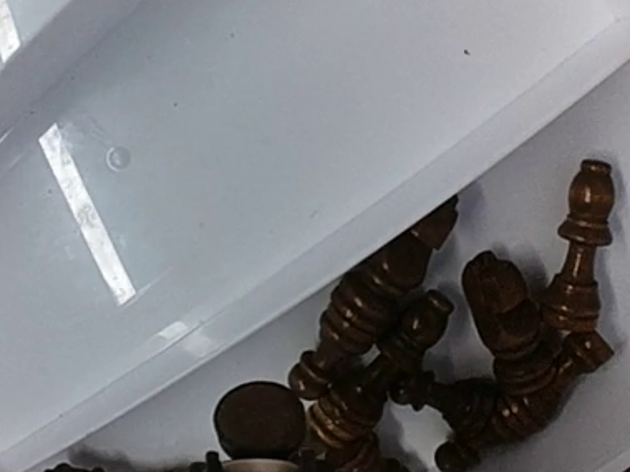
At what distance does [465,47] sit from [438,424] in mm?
104

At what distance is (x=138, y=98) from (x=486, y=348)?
0.366 feet

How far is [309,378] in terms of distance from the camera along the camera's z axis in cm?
14.5

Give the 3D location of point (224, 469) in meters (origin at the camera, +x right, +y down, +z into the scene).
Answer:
(-0.014, 0.039, 0.089)

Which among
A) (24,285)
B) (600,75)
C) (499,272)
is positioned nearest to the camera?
(600,75)

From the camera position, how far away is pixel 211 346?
0.146 m

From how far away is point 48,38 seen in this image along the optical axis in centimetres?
13.6

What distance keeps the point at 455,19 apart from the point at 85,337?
136 millimetres

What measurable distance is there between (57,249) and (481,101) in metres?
0.123

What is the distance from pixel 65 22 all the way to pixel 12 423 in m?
0.134

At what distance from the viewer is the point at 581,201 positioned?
13.0 cm

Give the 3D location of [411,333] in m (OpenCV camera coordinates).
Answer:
(0.024, 0.024, 0.139)

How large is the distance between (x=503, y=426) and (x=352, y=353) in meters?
0.049

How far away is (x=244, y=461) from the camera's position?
90 mm

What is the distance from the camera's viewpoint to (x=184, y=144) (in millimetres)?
142

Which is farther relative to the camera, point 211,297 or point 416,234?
point 211,297

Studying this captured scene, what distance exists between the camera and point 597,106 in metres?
0.135

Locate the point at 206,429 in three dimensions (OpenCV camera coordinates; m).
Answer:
(-0.032, 0.059, 0.164)

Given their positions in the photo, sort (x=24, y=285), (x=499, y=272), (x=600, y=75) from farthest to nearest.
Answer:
(x=24, y=285)
(x=499, y=272)
(x=600, y=75)

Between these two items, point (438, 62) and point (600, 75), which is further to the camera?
point (438, 62)

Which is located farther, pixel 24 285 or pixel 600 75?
pixel 24 285

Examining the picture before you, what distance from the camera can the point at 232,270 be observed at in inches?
5.93

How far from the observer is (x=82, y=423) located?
0.158m
